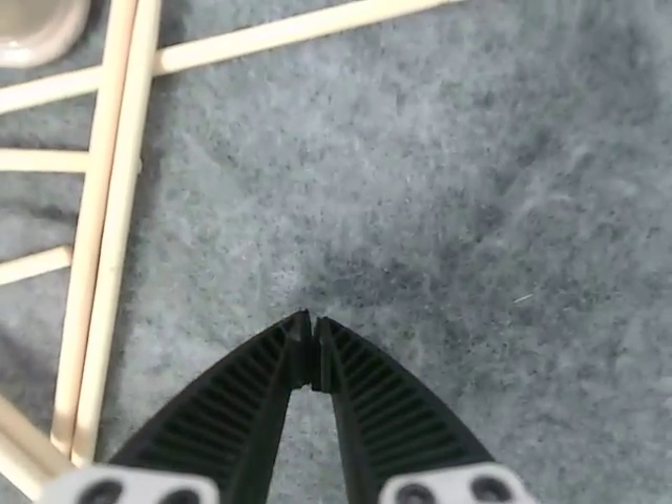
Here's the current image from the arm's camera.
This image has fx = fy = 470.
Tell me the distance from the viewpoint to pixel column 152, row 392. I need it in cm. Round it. 13 centimetres.
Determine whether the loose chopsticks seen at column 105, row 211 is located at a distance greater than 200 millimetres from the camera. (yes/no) No.
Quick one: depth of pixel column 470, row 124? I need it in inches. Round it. 5 inches.
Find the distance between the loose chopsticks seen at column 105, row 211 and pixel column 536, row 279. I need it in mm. 115 millimetres.
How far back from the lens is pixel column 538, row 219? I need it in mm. 130 millimetres.
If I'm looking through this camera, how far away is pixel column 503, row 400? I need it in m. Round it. 0.13 metres.
